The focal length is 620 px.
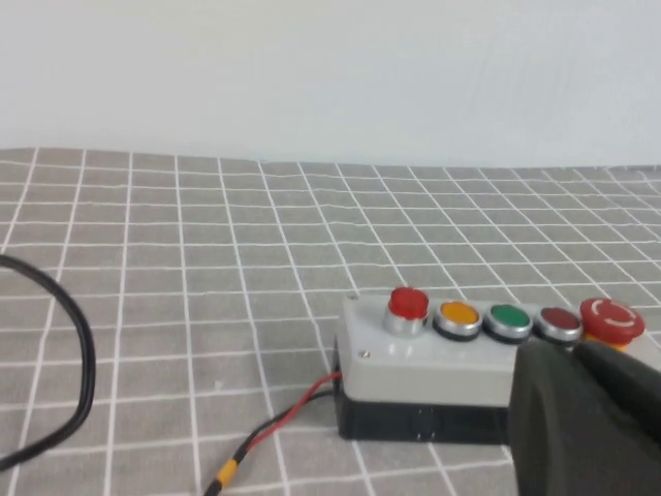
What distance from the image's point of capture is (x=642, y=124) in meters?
0.85

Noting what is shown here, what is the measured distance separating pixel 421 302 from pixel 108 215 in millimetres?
356

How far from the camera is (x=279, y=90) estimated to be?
727 millimetres

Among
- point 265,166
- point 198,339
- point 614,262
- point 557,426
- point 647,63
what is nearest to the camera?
point 557,426

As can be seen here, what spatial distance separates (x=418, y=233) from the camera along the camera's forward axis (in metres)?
0.65

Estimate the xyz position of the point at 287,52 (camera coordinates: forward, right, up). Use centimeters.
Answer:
(70.6, -4.1, 22.9)

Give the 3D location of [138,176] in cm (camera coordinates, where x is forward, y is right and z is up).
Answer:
(68.9, -20.3, 8.7)

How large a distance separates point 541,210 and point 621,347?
0.36 m

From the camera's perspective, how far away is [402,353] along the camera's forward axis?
369 mm

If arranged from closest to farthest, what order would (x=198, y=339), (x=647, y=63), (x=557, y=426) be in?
(x=557, y=426), (x=198, y=339), (x=647, y=63)

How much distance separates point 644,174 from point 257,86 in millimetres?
541

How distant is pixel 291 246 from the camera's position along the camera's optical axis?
0.59m

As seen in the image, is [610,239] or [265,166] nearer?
[610,239]

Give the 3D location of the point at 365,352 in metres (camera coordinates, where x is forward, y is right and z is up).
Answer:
(0.366, 0.024, -0.057)

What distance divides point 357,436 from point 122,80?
491 mm

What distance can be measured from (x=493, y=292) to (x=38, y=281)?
1.225 feet

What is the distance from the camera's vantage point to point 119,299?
494 millimetres

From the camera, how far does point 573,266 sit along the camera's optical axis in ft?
2.04

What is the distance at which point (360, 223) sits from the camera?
25.57 inches

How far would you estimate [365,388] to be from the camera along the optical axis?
14.48 inches

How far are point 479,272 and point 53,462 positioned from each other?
394 mm

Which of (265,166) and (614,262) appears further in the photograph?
(265,166)

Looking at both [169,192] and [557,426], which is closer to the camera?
[557,426]
